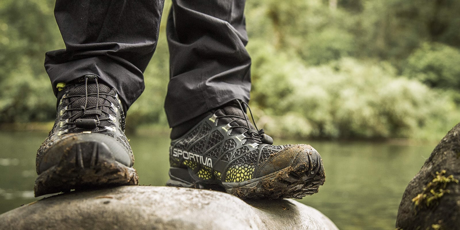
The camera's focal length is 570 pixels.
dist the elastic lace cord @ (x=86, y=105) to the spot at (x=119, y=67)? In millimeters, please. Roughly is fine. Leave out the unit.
99
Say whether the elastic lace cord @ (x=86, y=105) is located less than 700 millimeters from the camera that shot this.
No
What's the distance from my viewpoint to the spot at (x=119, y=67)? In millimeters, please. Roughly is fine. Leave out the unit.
946
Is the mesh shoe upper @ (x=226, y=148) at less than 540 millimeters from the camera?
No
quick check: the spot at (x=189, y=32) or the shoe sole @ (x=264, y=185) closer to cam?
shoe sole @ (x=264, y=185)
